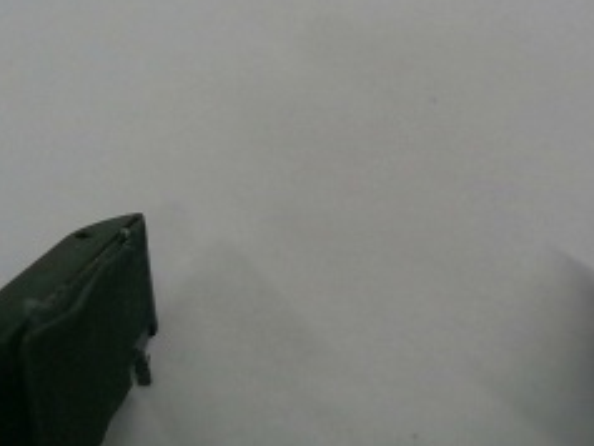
The point at (407, 194) is how far from the camera? [m] Reply in plain English.
From the viewpoint of this photo, the point at (407, 194) is 0.115 m away.
From this vantage point, how far off is the point at (201, 13)? [m] Reply in plain English.
The range from the camera to the point at (201, 13) is 0.140 m.
Could you estimate how far the point at (269, 349) is from the camera? [m] Reply in plain English.
As far as I can tell, the point at (269, 349) is 0.103 m from the camera.
What distance separates the point at (201, 13) from the point at (482, 344)? [m] Reply in plain English.
Going straight from the point at (201, 13) to the point at (482, 344) covers 0.104 m.
Check if the point at (88, 359) is closer to camera than the point at (414, 424).
yes
Which object lies further away from the lens, the point at (392, 93) or the point at (482, 344)? Reply in plain English.
Between the point at (392, 93) and the point at (482, 344), the more distant from the lens is the point at (392, 93).
